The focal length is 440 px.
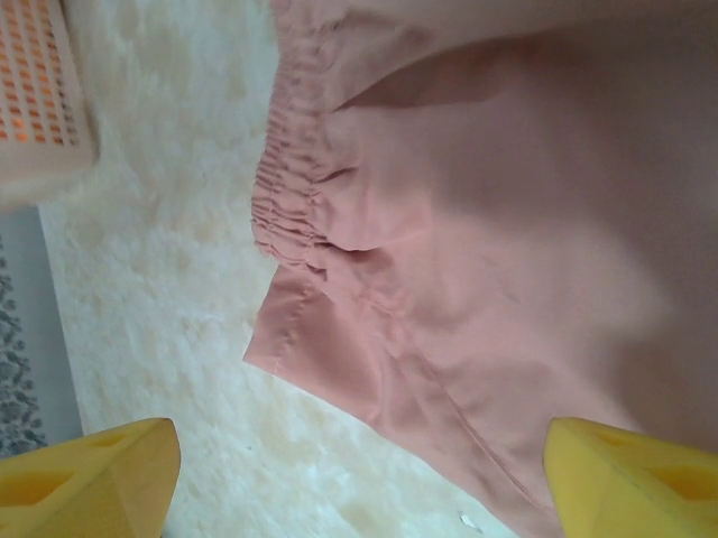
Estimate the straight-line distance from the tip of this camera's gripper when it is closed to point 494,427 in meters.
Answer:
0.055

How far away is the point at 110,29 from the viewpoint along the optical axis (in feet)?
1.155

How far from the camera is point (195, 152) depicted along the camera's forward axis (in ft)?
0.984

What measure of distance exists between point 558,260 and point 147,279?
0.367 meters

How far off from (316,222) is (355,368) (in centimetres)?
7.7

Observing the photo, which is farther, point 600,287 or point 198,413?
point 198,413

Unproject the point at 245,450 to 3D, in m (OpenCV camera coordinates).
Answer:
(-0.085, 0.132, 0.328)

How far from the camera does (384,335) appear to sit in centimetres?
17.4

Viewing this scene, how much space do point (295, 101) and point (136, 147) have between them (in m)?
0.262

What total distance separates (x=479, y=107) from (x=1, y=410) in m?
0.757

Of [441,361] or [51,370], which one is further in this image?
[51,370]

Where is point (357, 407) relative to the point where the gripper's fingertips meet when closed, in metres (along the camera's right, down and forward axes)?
(-0.002, 0.028, 0.114)

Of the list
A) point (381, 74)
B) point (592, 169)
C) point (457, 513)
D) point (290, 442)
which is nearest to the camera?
point (592, 169)

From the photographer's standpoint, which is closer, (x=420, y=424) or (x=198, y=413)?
(x=420, y=424)

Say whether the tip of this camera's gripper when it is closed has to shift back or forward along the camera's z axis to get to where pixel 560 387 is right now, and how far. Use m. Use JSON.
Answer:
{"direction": "forward", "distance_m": 0.023}

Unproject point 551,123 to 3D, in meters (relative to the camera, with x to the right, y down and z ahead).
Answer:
(0.048, -0.037, 0.109)

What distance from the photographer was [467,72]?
120 millimetres

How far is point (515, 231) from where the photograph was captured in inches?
4.54

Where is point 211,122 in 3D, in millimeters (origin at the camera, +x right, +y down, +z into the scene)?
(-95, -97, 281)

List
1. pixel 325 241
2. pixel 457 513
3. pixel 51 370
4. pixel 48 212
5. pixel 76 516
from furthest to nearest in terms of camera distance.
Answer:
1. pixel 51 370
2. pixel 48 212
3. pixel 457 513
4. pixel 325 241
5. pixel 76 516

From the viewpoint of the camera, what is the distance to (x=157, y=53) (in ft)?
1.019

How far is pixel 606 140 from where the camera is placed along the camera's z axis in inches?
4.11

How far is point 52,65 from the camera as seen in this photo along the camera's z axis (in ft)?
1.255

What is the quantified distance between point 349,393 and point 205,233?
0.168 m

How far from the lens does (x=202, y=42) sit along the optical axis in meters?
0.273

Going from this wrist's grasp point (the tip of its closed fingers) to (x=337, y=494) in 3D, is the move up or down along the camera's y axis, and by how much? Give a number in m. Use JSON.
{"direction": "down", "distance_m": 0.098}

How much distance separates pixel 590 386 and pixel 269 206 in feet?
0.411
